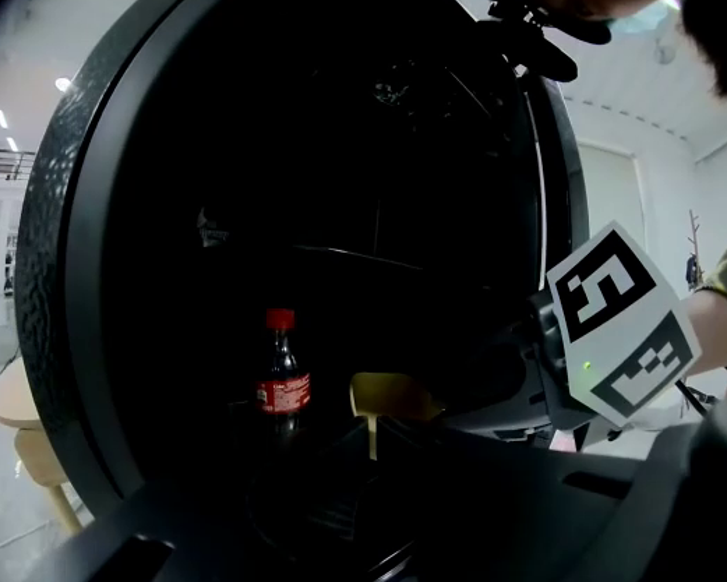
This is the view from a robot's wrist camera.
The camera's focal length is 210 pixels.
Prompt: Where in the image do you see a cola bottle, and how far from the camera (in mm)? Answer in JSON.
Response: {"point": [281, 381], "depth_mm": 165}

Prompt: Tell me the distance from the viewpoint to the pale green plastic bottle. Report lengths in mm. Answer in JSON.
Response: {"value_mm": null}

